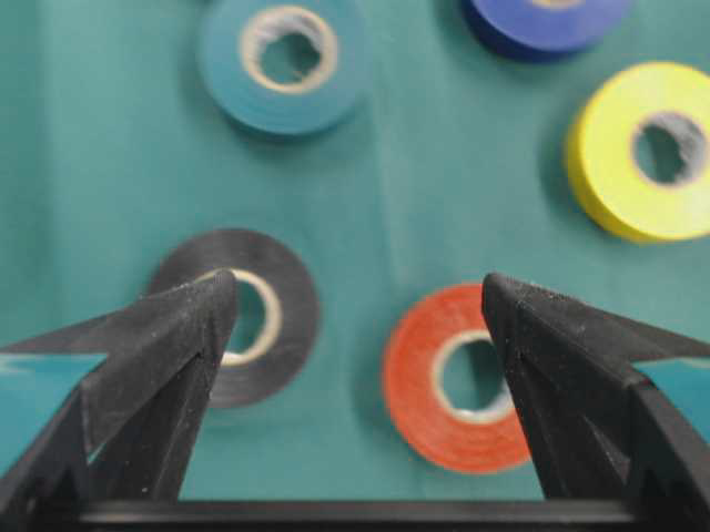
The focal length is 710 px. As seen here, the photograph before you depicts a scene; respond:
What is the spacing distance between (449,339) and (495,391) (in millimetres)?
35

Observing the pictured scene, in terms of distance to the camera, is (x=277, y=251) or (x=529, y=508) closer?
(x=529, y=508)

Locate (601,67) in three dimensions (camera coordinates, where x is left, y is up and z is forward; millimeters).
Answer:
(-115, 86, 314)

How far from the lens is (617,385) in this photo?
0.284 feet

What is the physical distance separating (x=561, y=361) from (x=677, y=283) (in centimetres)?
22.7

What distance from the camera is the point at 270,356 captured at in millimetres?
274

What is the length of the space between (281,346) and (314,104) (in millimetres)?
99

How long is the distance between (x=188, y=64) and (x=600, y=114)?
0.575 ft

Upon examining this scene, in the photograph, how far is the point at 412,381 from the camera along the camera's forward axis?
27.5 centimetres

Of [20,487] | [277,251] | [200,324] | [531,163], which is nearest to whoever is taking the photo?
[20,487]

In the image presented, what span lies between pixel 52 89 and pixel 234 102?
0.265ft

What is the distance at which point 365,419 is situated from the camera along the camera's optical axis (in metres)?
0.289

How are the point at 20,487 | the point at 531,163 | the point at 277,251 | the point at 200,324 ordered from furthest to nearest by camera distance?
the point at 531,163, the point at 277,251, the point at 200,324, the point at 20,487

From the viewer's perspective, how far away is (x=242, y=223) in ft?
0.973

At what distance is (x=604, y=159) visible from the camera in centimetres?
28.9

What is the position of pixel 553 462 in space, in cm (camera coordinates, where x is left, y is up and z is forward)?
(-3.6, -3.5, 12.1)

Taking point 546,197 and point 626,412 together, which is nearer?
point 626,412

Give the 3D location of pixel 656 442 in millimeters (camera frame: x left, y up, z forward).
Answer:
(-34, -20, 76)

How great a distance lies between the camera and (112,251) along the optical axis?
292 mm

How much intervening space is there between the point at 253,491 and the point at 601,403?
0.712 ft

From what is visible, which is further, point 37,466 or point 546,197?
point 546,197

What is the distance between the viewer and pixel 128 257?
29.2cm

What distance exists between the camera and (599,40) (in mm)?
316
